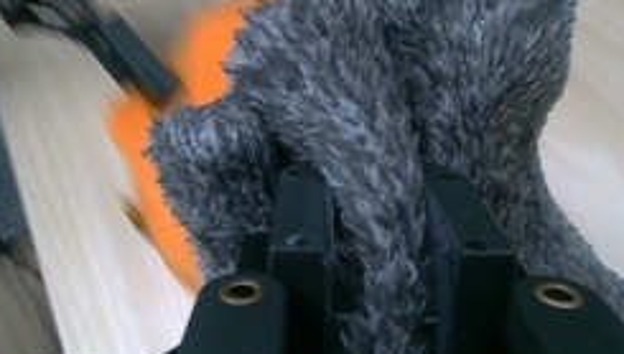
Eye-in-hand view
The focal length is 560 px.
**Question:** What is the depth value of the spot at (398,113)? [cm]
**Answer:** Roughly 8.8 centimeters from the viewpoint.

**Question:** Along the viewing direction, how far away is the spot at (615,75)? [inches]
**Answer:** It's about 9.9 inches away.

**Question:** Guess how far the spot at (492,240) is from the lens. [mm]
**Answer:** Roughly 73 millimeters from the viewpoint.

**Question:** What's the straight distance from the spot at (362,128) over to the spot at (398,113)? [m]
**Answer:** Best guess: 0.007 meters.

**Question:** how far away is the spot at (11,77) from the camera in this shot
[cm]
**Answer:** 34.7 centimeters, roughly.

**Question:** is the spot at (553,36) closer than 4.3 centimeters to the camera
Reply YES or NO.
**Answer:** NO.

